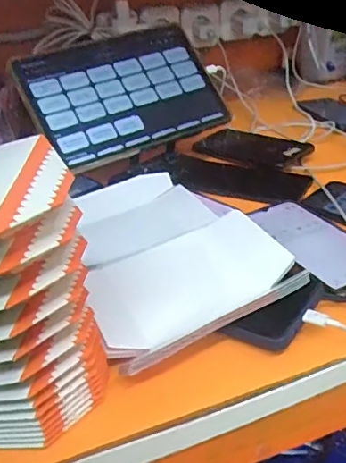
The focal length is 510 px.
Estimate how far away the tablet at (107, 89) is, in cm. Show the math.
Edges: (31, 119), (202, 63)
True size ≈ 23.7 cm
Apparent size = √((202 − 31)² + (119 − 63)²) = 180 px
Distance = focal length × true size / apparent size = 510 × 23.7 / 180 = 67.2 cm
